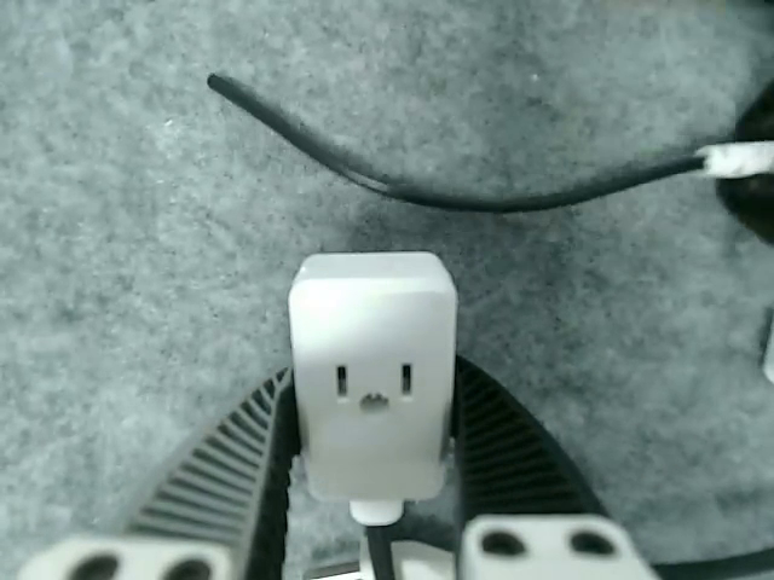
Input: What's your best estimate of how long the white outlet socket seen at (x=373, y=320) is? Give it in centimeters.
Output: 5.3 cm
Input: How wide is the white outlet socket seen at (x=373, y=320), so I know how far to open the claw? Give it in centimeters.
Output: 3.1 cm
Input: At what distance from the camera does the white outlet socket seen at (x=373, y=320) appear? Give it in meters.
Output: 0.103 m
